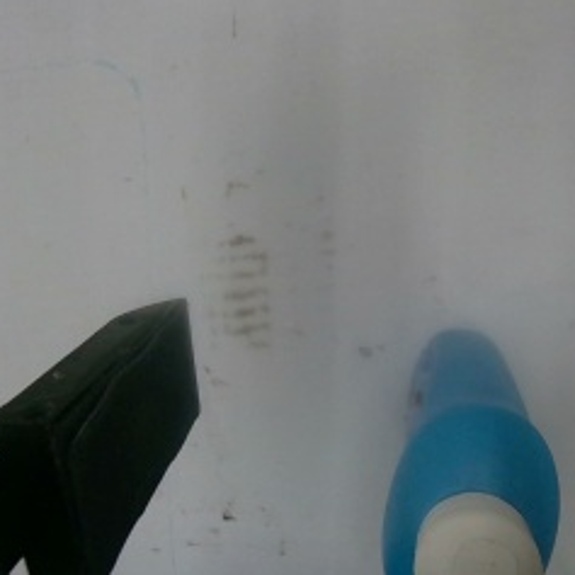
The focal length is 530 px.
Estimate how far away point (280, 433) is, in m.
0.334
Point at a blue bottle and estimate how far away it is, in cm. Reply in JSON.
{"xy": [469, 522], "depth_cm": 13.3}
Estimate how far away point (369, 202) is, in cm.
31.8
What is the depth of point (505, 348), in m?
0.315
